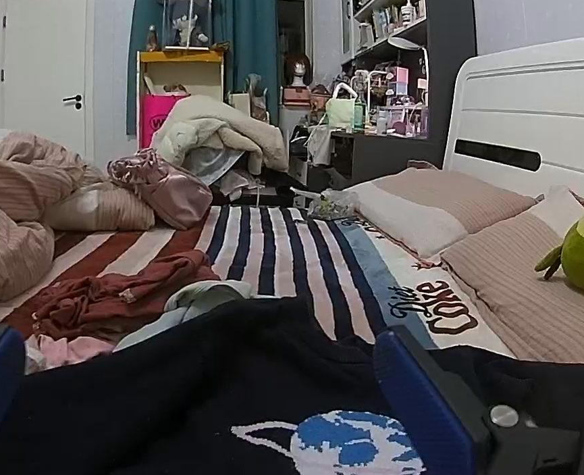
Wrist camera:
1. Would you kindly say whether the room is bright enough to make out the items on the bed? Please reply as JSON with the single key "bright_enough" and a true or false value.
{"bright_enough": true}
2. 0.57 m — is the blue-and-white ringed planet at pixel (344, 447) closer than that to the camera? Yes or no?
yes
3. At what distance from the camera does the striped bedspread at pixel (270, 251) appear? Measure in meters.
approximately 1.05 m
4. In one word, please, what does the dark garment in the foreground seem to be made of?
Fabric
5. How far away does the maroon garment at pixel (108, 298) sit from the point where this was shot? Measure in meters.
approximately 0.55 m
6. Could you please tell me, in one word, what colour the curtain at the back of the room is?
Teal
